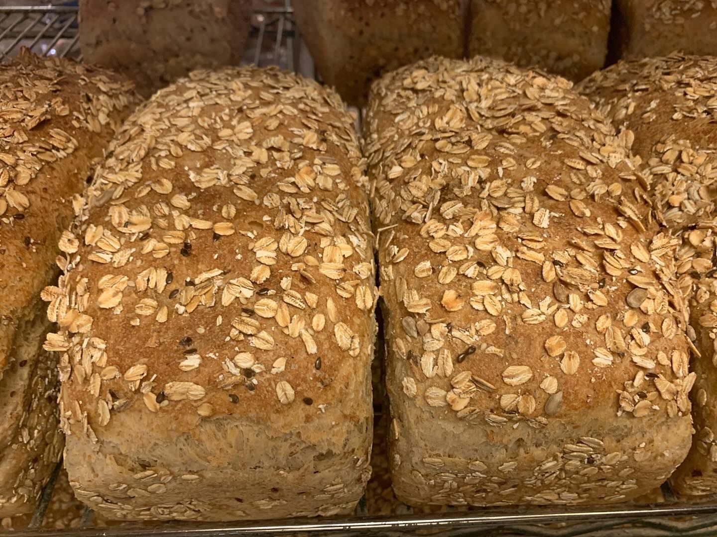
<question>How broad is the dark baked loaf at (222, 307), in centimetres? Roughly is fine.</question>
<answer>around 13 centimetres</answer>
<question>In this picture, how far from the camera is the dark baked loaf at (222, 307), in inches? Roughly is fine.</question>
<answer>around 12 inches</answer>
